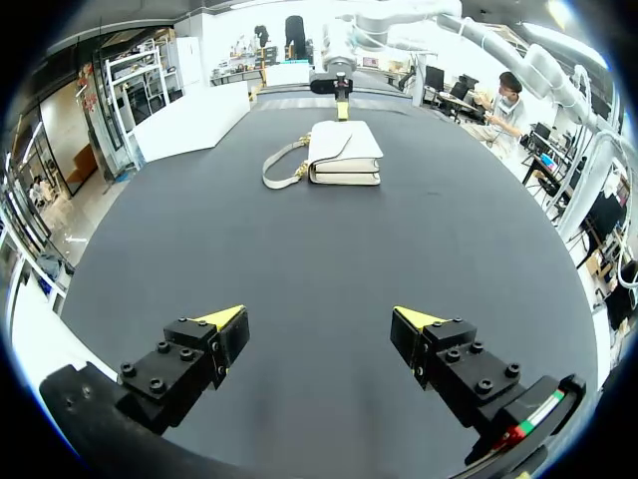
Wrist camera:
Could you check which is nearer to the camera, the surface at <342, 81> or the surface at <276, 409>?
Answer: The surface at <276, 409>.
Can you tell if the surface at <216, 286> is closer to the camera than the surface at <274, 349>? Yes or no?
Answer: No.
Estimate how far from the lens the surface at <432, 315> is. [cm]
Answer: 22.8 centimeters.
